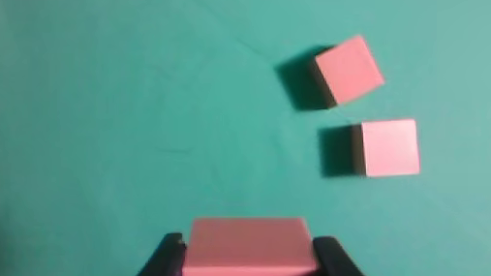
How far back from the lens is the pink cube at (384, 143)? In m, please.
0.269 m
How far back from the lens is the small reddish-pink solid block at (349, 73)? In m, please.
0.269 m
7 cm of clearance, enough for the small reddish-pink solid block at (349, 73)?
yes
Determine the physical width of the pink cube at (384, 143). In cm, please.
3.7 cm
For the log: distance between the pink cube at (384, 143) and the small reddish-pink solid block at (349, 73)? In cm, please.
4.5 cm
